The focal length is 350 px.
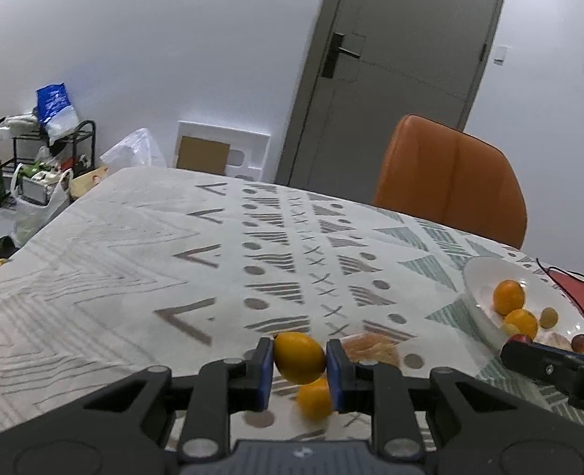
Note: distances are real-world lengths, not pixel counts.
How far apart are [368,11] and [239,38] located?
0.610 meters

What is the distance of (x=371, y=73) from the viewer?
1.491 m

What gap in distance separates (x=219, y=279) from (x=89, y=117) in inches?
67.58

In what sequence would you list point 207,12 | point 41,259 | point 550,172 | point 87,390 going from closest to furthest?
point 87,390 → point 41,259 → point 550,172 → point 207,12

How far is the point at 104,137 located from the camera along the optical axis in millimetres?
1558

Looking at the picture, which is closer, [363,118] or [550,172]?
[550,172]

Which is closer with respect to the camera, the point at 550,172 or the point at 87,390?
the point at 87,390

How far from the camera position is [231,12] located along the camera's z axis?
4.370ft

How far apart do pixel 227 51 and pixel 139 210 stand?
53.87 inches

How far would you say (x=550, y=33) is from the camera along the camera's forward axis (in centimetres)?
94.7

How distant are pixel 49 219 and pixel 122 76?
76.8 cm

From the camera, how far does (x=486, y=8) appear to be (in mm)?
1295

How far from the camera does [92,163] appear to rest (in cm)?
158.4

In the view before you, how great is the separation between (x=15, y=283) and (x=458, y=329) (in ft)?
1.281

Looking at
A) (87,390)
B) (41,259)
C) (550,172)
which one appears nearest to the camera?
(87,390)

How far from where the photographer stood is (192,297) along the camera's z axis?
24.8 cm

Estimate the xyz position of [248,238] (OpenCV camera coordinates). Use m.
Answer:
(-0.044, 0.000, 0.351)

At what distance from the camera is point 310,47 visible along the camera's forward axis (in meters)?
1.428

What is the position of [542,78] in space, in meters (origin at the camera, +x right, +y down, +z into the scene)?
(1.017, -0.683, 1.028)

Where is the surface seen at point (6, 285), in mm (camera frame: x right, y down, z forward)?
(-227, 32, 201)

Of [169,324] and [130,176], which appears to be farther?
[130,176]

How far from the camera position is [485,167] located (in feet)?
2.534

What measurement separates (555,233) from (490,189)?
45.8 centimetres
